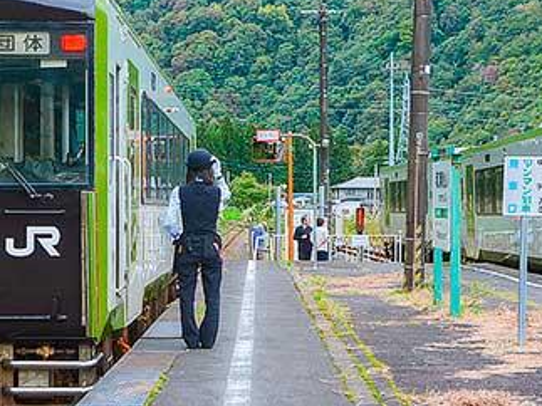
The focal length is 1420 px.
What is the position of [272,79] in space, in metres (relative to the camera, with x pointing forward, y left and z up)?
(72.47, -0.09, 6.29)

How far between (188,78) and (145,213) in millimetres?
57201

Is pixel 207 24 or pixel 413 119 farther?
pixel 207 24

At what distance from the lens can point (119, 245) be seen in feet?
34.9

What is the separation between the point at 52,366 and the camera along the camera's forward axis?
363 inches

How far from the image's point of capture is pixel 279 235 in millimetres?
39836

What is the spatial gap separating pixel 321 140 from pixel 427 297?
25.8 meters

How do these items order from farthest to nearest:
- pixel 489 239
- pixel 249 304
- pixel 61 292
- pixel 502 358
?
pixel 489 239, pixel 249 304, pixel 502 358, pixel 61 292

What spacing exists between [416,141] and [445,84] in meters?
47.4

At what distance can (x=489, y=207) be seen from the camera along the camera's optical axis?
32.3 metres

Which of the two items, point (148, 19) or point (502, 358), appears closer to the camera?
point (502, 358)

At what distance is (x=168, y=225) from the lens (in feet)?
39.8

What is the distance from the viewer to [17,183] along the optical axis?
9.22 metres

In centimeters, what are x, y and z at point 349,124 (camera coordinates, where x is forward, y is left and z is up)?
(7877, -436, 432)

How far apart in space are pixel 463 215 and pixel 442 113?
31.2m

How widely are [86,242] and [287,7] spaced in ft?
219

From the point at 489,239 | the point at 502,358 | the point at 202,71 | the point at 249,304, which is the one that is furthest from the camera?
the point at 202,71

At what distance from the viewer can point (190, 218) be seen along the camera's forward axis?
12.0 metres

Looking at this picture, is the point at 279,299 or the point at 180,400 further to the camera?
the point at 279,299

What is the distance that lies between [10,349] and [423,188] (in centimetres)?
1365

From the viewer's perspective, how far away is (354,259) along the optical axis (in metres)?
41.9

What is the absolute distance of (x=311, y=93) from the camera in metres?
69.8

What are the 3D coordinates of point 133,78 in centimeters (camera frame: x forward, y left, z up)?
(1195, 116, 105)
